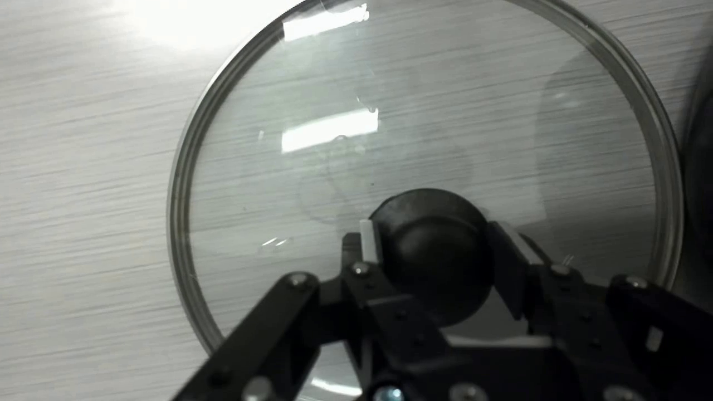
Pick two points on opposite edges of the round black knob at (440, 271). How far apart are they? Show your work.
True span: about 5.6 cm
Opposite edges: (421, 189), (453, 324)
Span in the image = sqrt((453 - 421)^2 + (324 - 189)^2) = 139 px
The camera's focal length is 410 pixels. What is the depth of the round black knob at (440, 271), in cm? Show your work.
Distance from the camera = focal length * true span / span in the image = 410 * 5.6 / 139 = 16.5 cm
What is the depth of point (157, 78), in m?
0.199
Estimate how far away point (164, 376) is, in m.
0.234
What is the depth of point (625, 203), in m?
0.204
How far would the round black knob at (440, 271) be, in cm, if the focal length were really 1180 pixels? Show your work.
Distance from the camera = focal length * true span / span in the image = 1180 * 5.6 / 139 = 47.5 cm
